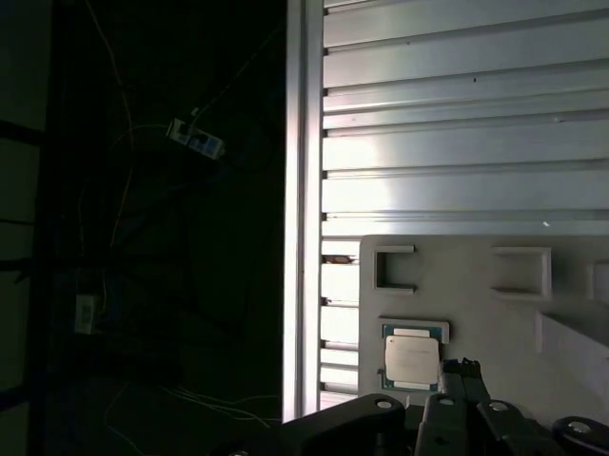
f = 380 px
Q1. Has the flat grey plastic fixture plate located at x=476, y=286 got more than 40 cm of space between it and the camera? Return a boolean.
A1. False

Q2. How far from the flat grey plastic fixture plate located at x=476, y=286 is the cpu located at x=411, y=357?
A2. 7.8 cm.

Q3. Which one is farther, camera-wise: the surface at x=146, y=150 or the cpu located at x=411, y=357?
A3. The surface at x=146, y=150.

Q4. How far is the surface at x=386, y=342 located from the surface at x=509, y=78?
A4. 23.9 cm.

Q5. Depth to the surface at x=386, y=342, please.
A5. 31.4 cm.

